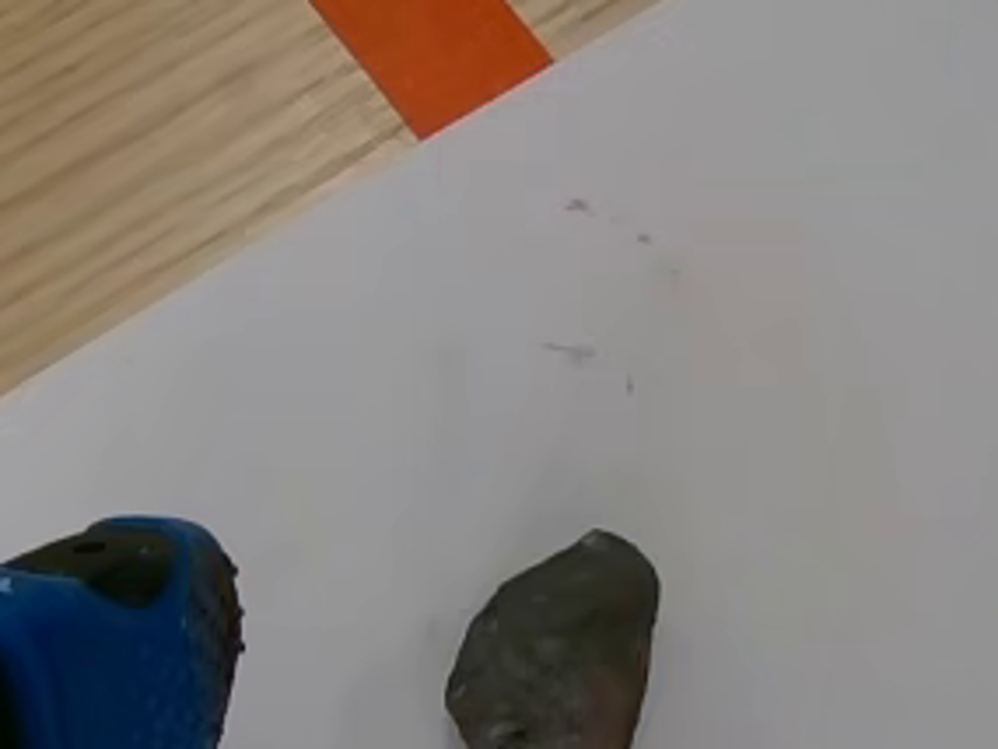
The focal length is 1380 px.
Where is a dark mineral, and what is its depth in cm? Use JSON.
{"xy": [555, 659], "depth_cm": 12.9}
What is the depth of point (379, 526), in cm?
14.9
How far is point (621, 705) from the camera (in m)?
0.131
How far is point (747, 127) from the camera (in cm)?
16.7
